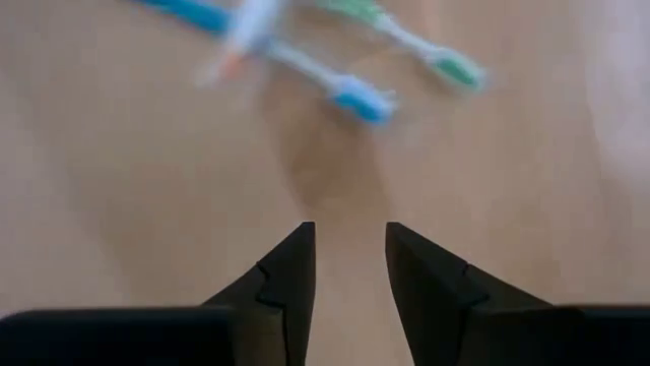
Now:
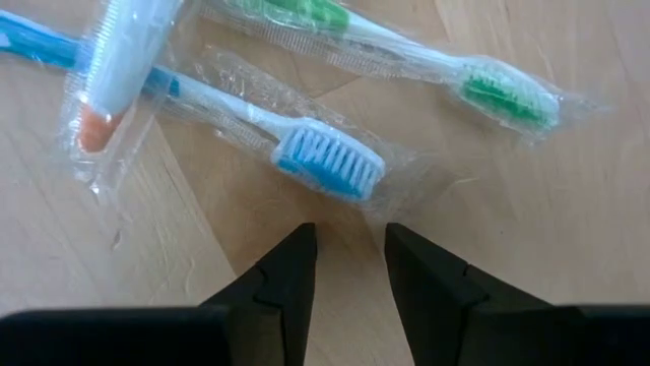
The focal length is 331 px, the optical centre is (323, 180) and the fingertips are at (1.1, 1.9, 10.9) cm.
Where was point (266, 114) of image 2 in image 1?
[324, 69]
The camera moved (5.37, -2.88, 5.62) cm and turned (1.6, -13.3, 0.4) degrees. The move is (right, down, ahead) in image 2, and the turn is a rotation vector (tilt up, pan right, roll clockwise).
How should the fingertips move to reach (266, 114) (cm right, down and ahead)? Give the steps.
Same point in image 1: (324, 69)
Lens distortion: small
With the camera's turn undone = (324, 69) rotated by (-1.6, 13.3, -0.4) degrees = (401, 76)
Parallax in x = 401 - 266 = 135 px
Pixels from centre = 401 - 323 = 78 px
Depth = (focal length * move right - pixels from centre * move ahead) / parallax = (331 * 5.37 - 78 * 5.62) / 135 = (1777.47 - 438.36) / 135 = 1339.11 / 135 = 9.9 cm
Right of the camera = (x - centre x) * depth / focal length = (266 - 323) * 9.9 / 331 = -1.7 cm
Down from the camera = (y - centre y) * depth / focal length = (114 - 180) * 9.9 / 331 = -2.0 cm
Offset = (right, down, depth) - fingertips = (-1.7, -2.0, 9.9) - (1.1, 1.9, 10.9) = (-2.8, -3.9, -1.0) cm
Between the fingers? no
